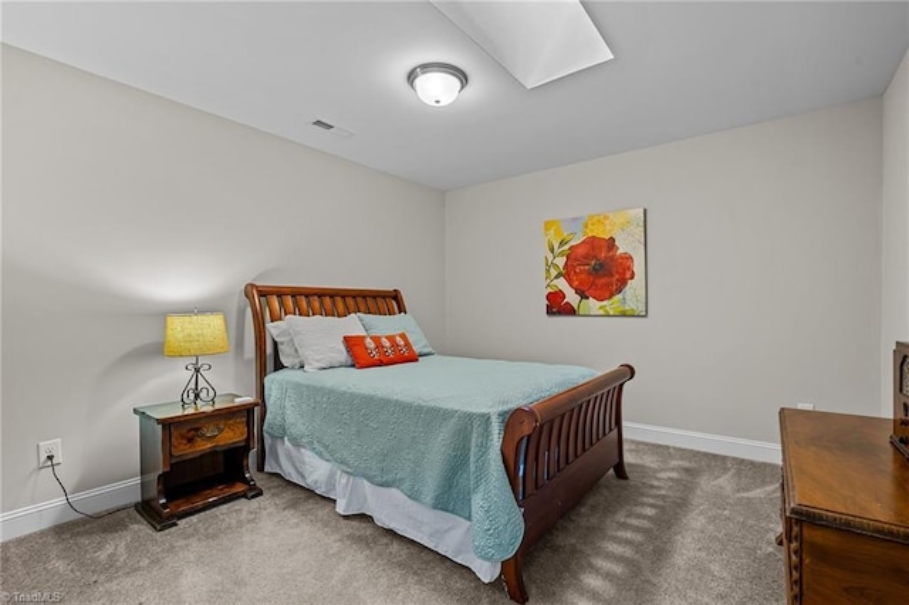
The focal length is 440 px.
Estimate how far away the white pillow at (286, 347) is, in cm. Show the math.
Opposite edges: (275, 321), (294, 368)
True span ~ 36.1 cm
Apparent span = sqrt((294 - 275)**2 + (368 - 321)**2) = 51 px
Distance from the camera = focal length * true span / apparent span = 440 * 36.1 / 51 = 311.5 cm
